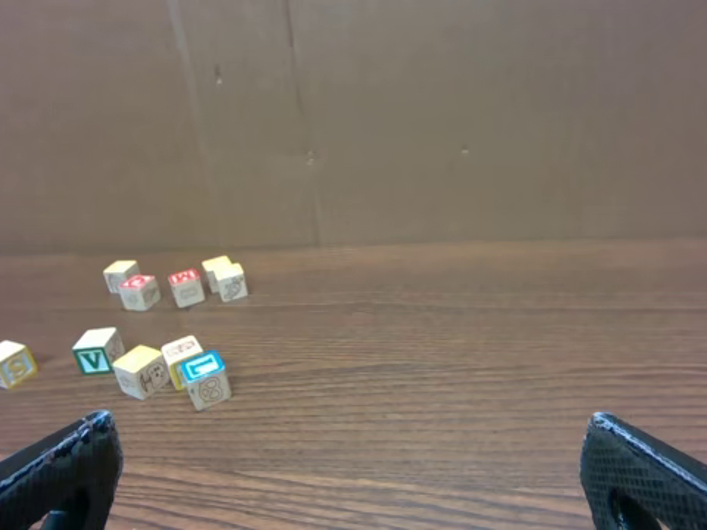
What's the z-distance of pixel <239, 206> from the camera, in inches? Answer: About 25.5 in.
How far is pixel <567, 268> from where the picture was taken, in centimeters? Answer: 52.8 cm, roughly.
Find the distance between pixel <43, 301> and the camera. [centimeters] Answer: It's roughly 58.4 cm from the lens.
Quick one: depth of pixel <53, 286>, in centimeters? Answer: The depth is 62.2 cm.
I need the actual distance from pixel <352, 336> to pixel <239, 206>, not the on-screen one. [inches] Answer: My estimate is 11.4 in.
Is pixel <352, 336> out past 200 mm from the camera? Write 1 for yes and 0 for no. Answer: 1
